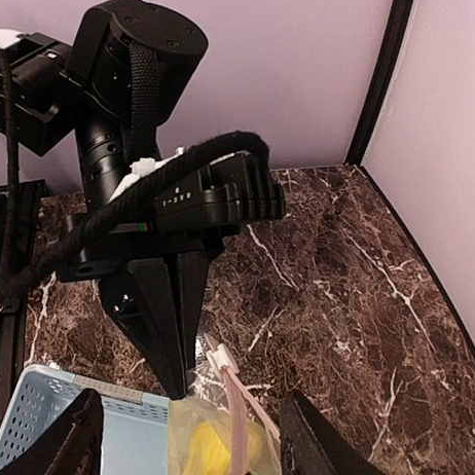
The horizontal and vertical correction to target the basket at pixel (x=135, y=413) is 70 mm to the left and 285 mm down.
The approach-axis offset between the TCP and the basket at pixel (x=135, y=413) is 191 mm.
